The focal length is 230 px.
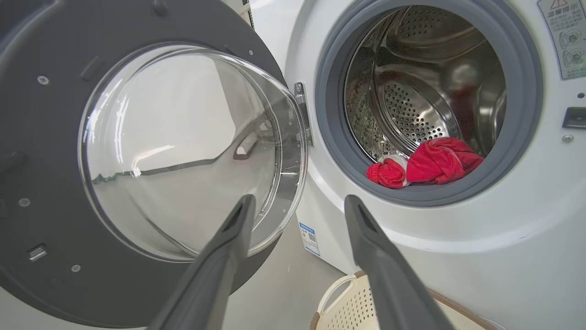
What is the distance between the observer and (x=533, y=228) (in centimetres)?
26.1

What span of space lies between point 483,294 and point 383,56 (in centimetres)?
63.4

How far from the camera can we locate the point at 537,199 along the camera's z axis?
0.255 meters

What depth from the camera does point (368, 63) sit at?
2.136 feet

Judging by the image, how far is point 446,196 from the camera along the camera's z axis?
1.107 ft

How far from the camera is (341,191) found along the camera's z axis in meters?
0.508

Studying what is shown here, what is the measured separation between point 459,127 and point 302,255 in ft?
1.957

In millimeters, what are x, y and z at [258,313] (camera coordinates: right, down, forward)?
(-89, 357, 603)

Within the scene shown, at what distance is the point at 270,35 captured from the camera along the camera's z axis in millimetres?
442

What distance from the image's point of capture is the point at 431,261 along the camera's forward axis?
38.7 cm

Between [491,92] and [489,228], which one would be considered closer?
[489,228]

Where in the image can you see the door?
[46,137]

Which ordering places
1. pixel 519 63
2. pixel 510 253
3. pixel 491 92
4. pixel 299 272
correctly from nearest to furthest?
pixel 519 63 → pixel 510 253 → pixel 491 92 → pixel 299 272

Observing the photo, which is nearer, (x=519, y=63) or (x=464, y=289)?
(x=519, y=63)

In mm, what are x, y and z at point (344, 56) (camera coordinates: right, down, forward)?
(97, -229, 407)

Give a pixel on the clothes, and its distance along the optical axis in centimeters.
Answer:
(435, 160), 38.6 centimeters

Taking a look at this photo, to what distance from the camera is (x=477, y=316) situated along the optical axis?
0.358 metres

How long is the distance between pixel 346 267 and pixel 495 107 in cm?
52.9

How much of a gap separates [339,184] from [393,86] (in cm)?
39.9
